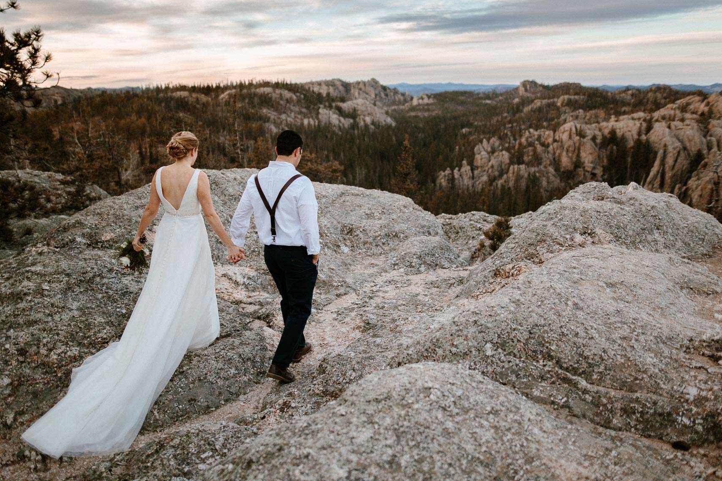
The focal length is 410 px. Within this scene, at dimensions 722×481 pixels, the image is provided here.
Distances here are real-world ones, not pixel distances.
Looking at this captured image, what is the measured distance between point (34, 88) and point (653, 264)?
13.7 metres

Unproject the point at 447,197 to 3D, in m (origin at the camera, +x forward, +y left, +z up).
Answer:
(78.60, -16.82, 8.44)

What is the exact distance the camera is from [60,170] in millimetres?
28710

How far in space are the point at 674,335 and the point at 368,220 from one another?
9.95m

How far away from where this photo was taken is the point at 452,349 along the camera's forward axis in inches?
211

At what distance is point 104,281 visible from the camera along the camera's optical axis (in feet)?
26.8

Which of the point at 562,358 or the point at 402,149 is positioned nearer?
the point at 562,358

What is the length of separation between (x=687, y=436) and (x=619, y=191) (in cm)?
1038

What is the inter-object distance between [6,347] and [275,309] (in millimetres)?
4291

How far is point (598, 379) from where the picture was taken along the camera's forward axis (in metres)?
4.93

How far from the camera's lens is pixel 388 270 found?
1160 centimetres

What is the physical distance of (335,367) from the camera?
20.1 ft

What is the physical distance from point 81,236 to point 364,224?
8.13 meters

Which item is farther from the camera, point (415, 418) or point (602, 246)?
point (602, 246)

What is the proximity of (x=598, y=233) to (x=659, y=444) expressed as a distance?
6.51 metres

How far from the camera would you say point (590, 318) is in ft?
19.1

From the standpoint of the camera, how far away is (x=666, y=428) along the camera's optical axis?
14.0ft

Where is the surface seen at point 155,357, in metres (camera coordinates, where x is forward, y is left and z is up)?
(5.56, 2.79, -1.59)

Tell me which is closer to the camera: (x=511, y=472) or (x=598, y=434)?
(x=511, y=472)

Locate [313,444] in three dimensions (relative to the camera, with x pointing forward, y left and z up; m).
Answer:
(3.52, 0.41, -1.76)

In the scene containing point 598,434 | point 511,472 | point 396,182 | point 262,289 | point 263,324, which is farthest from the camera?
point 396,182

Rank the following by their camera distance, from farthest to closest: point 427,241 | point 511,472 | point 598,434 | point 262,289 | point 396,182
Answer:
point 396,182 > point 427,241 > point 262,289 > point 598,434 > point 511,472

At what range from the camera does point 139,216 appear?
10810 millimetres
